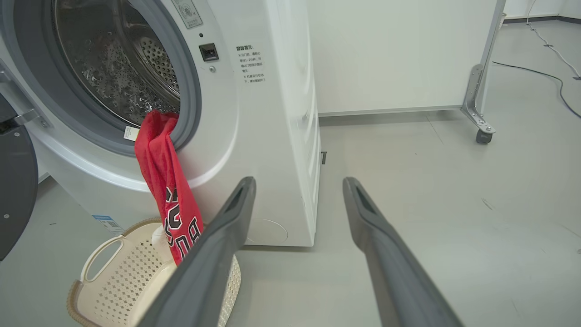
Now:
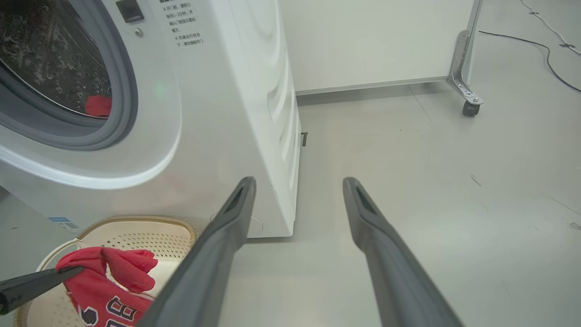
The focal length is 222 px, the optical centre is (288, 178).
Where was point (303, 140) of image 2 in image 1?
[322, 158]
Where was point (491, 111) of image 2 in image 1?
[504, 139]
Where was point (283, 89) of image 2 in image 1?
[310, 112]
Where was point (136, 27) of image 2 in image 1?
[211, 65]
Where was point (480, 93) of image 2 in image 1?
[494, 122]
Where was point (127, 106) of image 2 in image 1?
[190, 125]
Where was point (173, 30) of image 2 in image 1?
[243, 70]
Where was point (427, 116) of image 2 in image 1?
[441, 142]
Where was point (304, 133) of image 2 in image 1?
[323, 152]
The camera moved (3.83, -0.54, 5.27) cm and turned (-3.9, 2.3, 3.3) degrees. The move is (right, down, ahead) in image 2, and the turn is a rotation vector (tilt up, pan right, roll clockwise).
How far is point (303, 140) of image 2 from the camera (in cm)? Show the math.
In image 1: (322, 158)
Lens distortion: small
Corrected for the turn = (322, 158) rotated by (3.9, -2.3, -3.3) degrees = (312, 141)
Disparity in x = 312 - 303 = 9 px, too small to triangulate
Depth by eye ~ 78.6 cm
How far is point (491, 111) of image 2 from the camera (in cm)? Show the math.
In image 1: (504, 139)
Lens distortion: too large to triangulate
Depth by eye ~ 74.2 cm
